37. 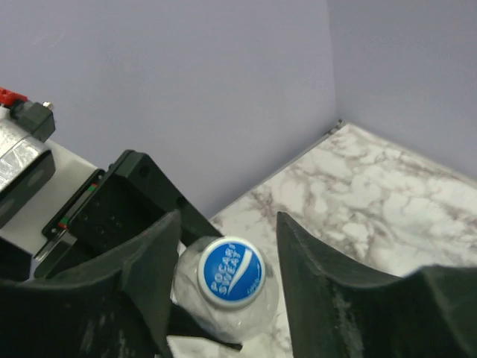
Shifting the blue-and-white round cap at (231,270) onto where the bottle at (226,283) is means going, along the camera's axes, 0.2 cm to the left, 0.5 cm down and 0.5 cm back.
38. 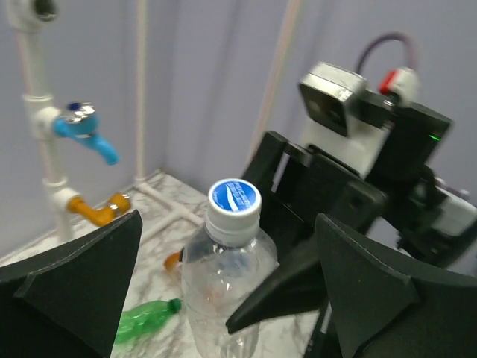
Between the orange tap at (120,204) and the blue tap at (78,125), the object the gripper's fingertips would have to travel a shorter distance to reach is the blue tap.
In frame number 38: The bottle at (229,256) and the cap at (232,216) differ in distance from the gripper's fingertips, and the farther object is the bottle.
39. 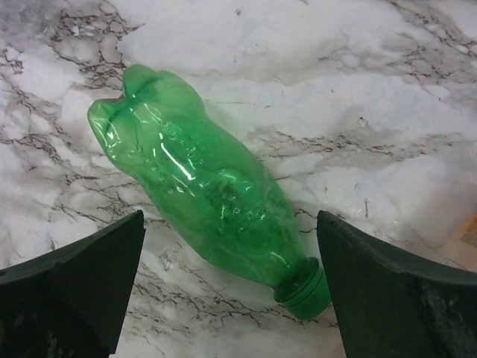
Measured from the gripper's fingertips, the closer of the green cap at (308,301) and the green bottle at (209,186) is the green bottle.
